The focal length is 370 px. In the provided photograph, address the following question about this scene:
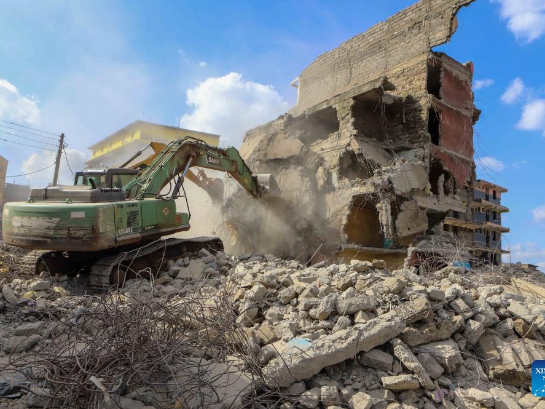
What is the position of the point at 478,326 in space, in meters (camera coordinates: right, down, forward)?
(2.20, 1.30, 3.96)

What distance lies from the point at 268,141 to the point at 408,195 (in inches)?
191

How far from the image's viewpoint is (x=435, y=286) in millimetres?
4784

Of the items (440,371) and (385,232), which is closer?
(440,371)

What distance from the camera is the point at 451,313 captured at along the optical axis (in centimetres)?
409

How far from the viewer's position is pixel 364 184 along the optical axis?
1001 centimetres

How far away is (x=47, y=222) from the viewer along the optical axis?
19.7 feet

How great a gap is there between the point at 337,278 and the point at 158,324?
7.09 feet

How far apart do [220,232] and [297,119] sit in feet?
15.6

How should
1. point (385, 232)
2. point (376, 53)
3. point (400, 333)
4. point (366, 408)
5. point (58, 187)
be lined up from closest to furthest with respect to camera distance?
point (366, 408) < point (400, 333) < point (58, 187) < point (385, 232) < point (376, 53)

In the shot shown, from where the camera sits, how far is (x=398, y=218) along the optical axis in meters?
9.99

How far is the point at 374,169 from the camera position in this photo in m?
10.5

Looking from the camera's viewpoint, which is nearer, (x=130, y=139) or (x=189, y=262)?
(x=189, y=262)

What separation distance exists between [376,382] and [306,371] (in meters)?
0.65

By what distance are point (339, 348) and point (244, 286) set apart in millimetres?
1766

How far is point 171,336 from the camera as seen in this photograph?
3524 millimetres

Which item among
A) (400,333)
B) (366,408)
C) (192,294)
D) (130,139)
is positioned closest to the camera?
(366,408)

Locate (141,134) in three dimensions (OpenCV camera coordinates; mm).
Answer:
(-12948, -6899, 36680)

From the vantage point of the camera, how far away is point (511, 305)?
436cm

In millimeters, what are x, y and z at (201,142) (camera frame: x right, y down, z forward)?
(-1620, -1410, 8538)

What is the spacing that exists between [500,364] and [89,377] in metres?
3.84

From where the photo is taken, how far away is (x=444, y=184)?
40.4 feet

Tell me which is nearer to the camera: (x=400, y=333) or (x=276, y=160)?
(x=400, y=333)
